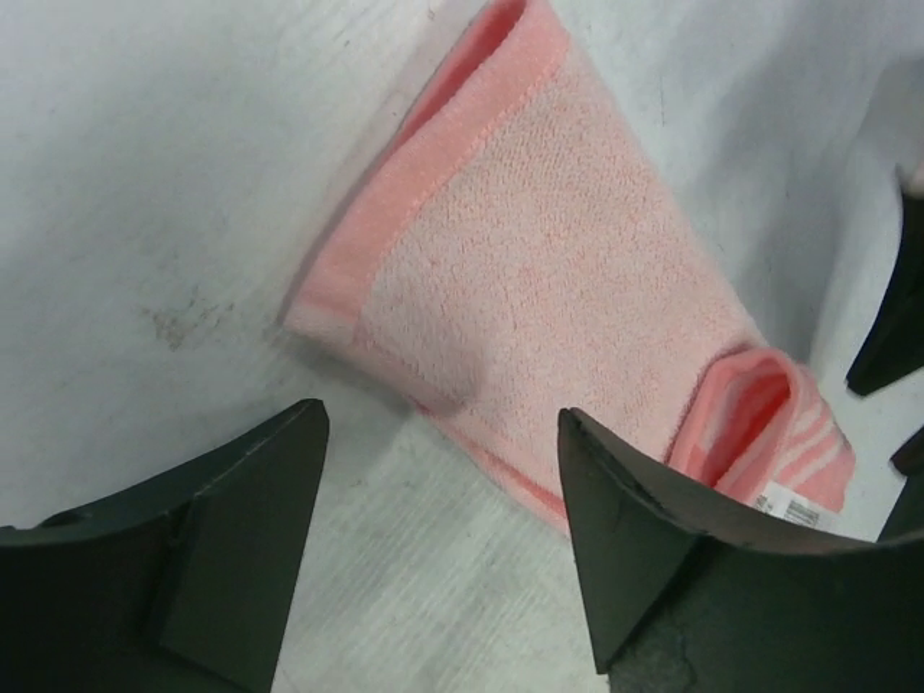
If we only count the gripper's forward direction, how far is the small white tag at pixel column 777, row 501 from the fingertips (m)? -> Approx. 0.028 metres.
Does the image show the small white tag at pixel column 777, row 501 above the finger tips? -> No.
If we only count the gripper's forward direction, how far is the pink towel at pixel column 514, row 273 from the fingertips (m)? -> Approx. 0.059 metres.
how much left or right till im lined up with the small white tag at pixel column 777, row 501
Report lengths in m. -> Right 0.146 metres.
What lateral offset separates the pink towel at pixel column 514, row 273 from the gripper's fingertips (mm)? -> Right 23 millimetres.
